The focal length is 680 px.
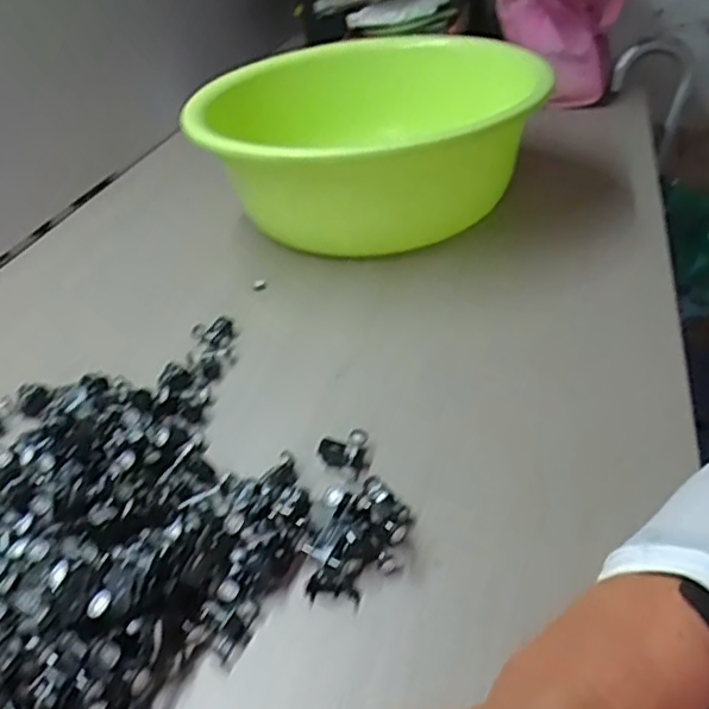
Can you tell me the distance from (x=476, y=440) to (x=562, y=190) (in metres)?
0.267

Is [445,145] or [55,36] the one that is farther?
[55,36]

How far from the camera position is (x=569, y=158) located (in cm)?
73.6

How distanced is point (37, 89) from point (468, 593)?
135.0cm

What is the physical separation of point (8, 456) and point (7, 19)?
3.786ft

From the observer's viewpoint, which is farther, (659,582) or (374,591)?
(374,591)

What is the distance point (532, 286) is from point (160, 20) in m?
0.980

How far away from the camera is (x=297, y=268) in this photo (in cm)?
63.3

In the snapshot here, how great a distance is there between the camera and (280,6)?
47.34 inches

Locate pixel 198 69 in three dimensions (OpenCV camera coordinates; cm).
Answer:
(-30.6, -55.8, 133.9)

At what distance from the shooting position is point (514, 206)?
60.8cm

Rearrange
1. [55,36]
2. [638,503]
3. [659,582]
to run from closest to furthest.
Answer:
[659,582]
[638,503]
[55,36]

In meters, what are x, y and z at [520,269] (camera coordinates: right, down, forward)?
(0.156, -0.080, 0.641)

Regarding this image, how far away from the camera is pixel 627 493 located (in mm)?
738

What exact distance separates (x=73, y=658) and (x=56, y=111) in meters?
1.321

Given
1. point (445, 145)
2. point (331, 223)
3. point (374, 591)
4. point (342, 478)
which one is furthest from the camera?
point (331, 223)

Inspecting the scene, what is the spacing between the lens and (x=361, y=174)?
513 mm

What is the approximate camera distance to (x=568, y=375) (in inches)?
27.75

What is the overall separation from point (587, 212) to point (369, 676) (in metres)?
0.470

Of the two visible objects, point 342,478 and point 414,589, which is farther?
point 342,478

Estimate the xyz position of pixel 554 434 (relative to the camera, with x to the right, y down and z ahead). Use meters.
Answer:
(0.214, 0.086, 0.729)

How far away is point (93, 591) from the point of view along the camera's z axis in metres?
0.307

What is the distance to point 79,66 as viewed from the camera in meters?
1.316
